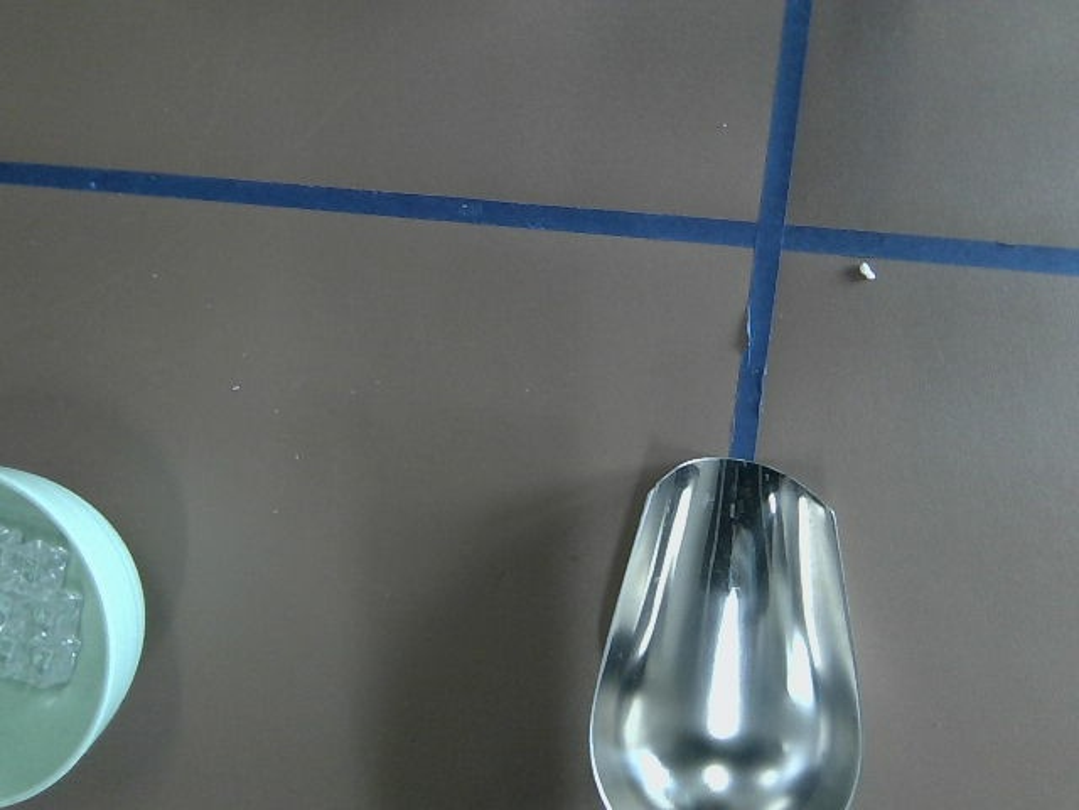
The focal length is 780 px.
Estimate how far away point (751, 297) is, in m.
0.310
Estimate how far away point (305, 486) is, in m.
0.336
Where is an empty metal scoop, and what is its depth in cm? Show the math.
Location: (729, 652)
Edges: (607, 633), (850, 633)
Size in the image = 850 - 607 = 243 px
Actual size ≈ 9.3 cm
Distance from the camera = focal length × actual size / size in the image = 780 × 9.3 / 243 = 29.9 cm
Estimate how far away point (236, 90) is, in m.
0.330
